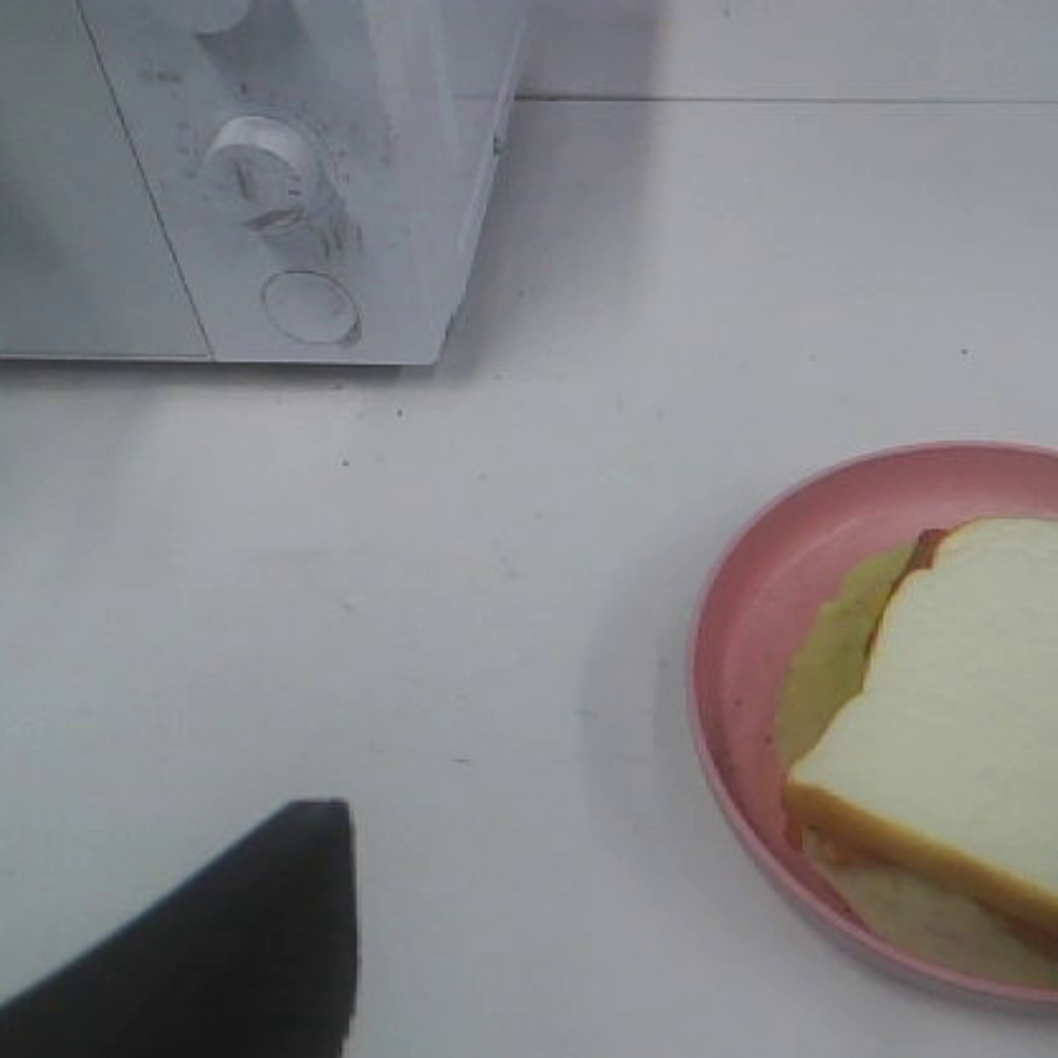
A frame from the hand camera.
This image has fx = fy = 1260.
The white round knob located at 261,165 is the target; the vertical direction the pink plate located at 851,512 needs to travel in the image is up.
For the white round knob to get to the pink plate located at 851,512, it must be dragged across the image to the right.
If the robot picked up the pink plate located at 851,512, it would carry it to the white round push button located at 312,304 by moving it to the left in the frame.
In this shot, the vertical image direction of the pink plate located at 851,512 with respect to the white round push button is down.
